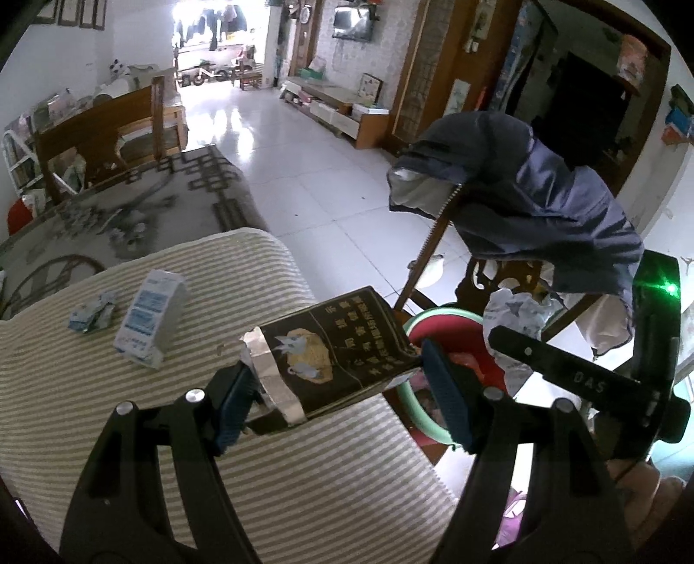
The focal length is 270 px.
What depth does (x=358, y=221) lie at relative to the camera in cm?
163.3

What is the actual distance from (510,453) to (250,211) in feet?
1.473

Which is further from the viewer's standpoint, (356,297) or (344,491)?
(344,491)

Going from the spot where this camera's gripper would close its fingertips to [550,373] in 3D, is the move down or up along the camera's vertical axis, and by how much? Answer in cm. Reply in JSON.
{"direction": "down", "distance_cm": 2.1}

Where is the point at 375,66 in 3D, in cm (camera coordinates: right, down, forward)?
(31.6, -211.4, 214.2)

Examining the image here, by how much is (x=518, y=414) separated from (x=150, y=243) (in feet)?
1.509

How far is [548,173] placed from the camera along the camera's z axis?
331 millimetres

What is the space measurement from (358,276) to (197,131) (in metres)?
2.451

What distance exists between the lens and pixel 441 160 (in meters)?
0.478

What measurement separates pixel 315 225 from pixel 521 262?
123.1cm

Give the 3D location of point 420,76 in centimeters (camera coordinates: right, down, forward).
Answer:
(64.0, -166.0, 175.8)

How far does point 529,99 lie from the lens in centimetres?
182.0

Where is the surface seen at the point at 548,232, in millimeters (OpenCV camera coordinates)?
(355, -68, 363)

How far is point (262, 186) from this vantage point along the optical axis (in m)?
1.736

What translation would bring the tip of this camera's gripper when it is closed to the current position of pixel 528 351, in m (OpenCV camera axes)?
(0.119, 0.017, 0.006)

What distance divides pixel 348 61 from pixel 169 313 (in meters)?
3.283

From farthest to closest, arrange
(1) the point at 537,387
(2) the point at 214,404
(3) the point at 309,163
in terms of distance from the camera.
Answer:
(3) the point at 309,163 → (1) the point at 537,387 → (2) the point at 214,404

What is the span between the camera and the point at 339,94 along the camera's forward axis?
2.424 metres

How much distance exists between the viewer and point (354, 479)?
196mm

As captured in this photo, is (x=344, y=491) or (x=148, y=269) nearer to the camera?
(x=344, y=491)

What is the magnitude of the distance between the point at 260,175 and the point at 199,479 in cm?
203.8

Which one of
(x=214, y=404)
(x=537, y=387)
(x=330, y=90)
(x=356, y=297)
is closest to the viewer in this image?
(x=214, y=404)

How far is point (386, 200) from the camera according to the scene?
6.041 ft

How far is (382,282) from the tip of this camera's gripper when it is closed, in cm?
123.4

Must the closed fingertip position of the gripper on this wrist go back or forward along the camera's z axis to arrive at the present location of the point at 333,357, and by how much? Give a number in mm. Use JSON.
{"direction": "back", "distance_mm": 29}

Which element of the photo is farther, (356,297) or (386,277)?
(386,277)

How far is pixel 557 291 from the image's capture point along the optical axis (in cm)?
33.1
